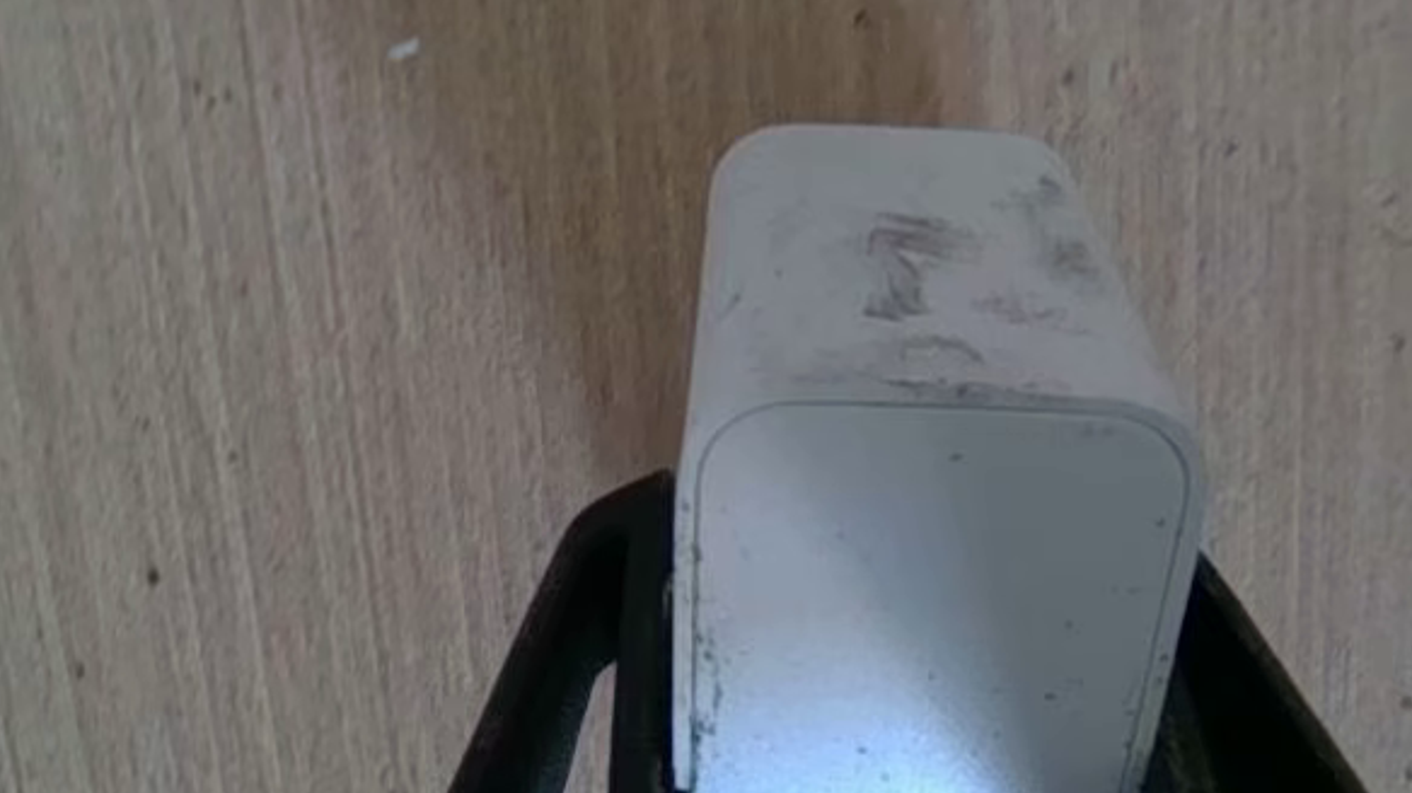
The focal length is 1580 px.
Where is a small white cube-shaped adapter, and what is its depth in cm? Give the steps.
Location: (934, 547)
Endpoints: (672, 603), (1176, 628)
Apparent size = sqrt((1176 - 672)**2 + (628 - 603)**2) = 505 px
Actual size ~ 3.1 cm
Depth = focal length * actual size / apparent size = 1580 * 3.1 / 505 = 9.7 cm
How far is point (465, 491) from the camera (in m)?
0.149
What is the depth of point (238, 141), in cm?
13.9
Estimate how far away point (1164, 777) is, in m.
0.097
